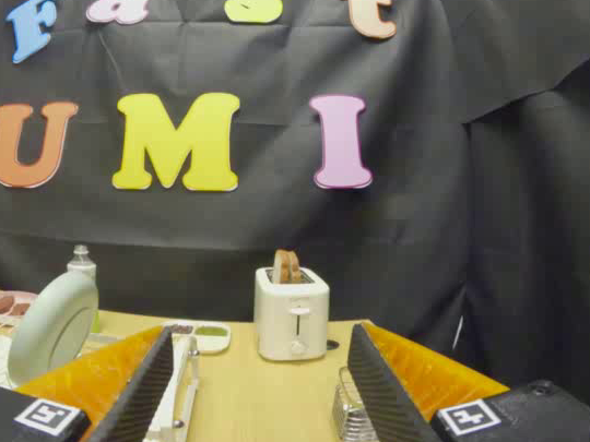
[INFO] measured depth of the surface at <63, 178>: 0.82 metres
[INFO] d_depth(the surface at <258, 160>, the small white dish @ <210, 335>): 0.26 metres
[INFO] closer one (the bottle @ <83, 263>, the surface at <476, 194>): The bottle @ <83, 263>
[INFO] depth at the white toaster @ <292, 313>: 0.59 metres
[INFO] distance from camera to the surface at <268, 233>: 0.93 metres
[INFO] viewer distance to the pink bowl @ <3, 301>: 0.60 metres
[INFO] the surface at <425, 387> z-depth: 0.10 metres
